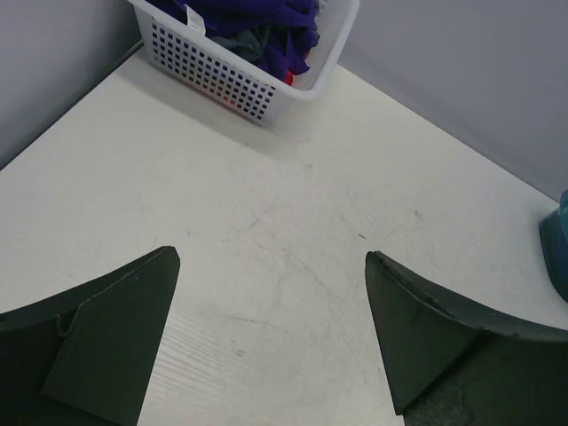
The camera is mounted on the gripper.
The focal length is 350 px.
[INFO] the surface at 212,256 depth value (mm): 380
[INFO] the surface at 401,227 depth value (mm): 518
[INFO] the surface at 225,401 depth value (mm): 318
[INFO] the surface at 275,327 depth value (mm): 370
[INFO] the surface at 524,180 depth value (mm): 796
